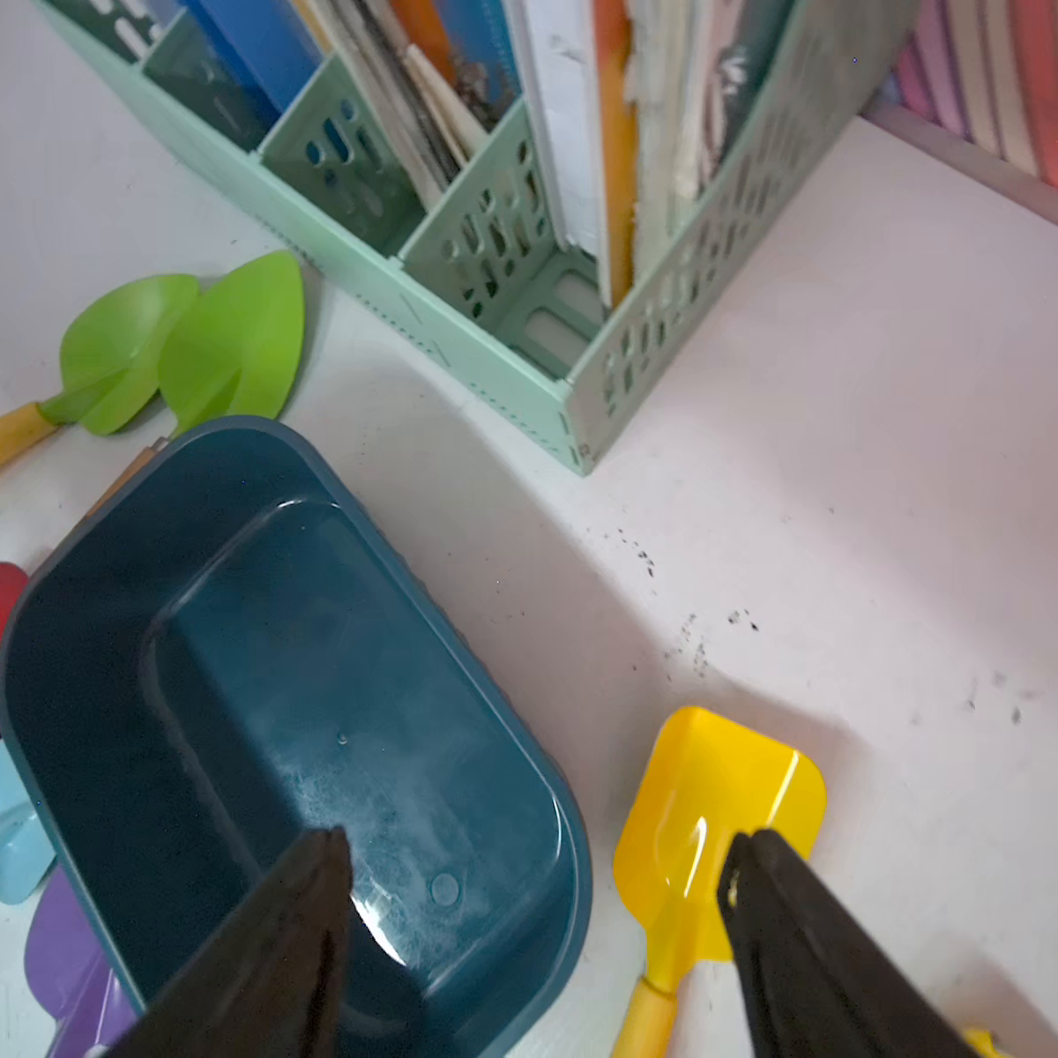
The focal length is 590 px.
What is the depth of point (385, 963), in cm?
25.5
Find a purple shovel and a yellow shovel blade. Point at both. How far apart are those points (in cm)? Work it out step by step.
Purple shovel: pixel (71, 982), depth ≈ 27.3 cm
Yellow shovel blade: pixel (724, 784), depth ≈ 23.8 cm
Difference across the image ≈ 30.7 cm
Depth difference = 27.3 − 23.8 = 3.5 cm
Straight-line distance = √(difference across the image² + depth difference²) = √(30.7² + 3.5²) = 30.9 cm
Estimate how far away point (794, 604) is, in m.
0.261
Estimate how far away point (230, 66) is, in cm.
28.3
